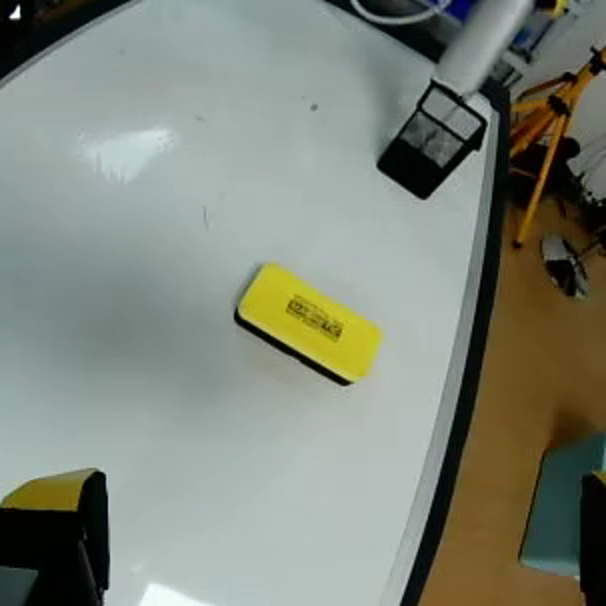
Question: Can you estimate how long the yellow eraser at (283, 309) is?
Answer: It measures roughly 0.11 meters.

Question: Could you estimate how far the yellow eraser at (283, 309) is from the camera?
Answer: Roughly 0.31 meters.

